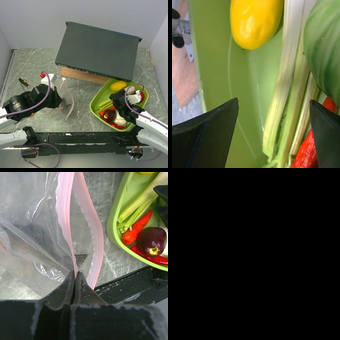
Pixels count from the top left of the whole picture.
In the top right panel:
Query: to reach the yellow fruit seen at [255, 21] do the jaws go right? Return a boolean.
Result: False
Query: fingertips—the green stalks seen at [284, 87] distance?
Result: 3.1cm.
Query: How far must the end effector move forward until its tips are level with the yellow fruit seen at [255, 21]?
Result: 8.1cm.
